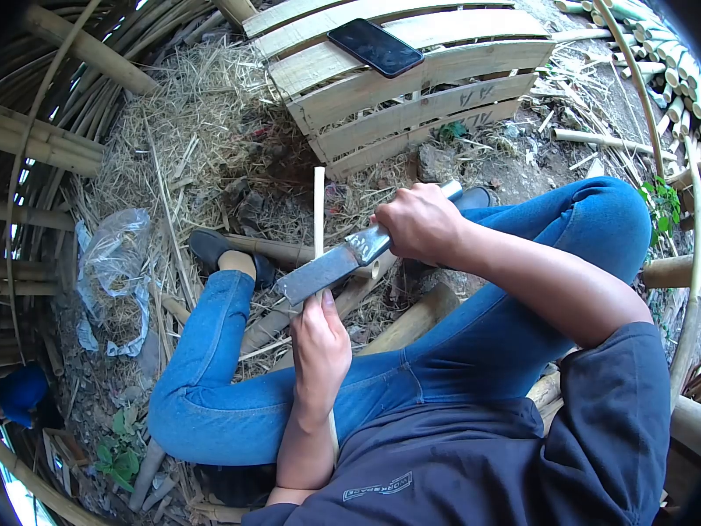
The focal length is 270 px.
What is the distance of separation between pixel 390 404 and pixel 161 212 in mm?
887

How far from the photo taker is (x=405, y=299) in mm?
618

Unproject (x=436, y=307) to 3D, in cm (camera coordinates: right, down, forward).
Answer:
(18.3, 9.4, 54.8)

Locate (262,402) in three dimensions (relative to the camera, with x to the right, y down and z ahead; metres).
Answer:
(-0.132, 0.209, 0.349)

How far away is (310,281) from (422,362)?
0.217 m

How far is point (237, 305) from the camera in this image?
53.0cm

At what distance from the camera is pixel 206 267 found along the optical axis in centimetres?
71.8

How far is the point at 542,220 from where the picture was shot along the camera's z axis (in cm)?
30.6

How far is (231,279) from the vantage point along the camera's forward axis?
1.808 feet

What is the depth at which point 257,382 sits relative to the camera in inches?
14.84

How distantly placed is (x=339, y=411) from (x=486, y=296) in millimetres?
284

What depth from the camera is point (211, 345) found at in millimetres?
427

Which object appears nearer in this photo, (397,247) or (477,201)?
(397,247)

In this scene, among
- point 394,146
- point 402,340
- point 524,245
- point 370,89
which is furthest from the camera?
point 394,146

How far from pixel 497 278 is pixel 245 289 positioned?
500 mm

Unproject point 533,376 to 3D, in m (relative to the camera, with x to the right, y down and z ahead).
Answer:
(0.282, 0.171, 0.315)

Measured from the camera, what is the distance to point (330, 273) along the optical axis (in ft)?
0.993

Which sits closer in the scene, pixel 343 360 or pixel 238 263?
pixel 343 360

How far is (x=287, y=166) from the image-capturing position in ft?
2.321

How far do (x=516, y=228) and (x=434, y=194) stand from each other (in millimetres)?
153

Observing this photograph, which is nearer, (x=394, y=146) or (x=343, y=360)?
(x=343, y=360)

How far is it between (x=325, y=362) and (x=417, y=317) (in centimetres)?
32.1

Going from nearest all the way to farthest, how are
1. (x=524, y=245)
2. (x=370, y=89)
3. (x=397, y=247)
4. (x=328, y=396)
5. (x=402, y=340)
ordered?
(x=524, y=245)
(x=328, y=396)
(x=397, y=247)
(x=370, y=89)
(x=402, y=340)
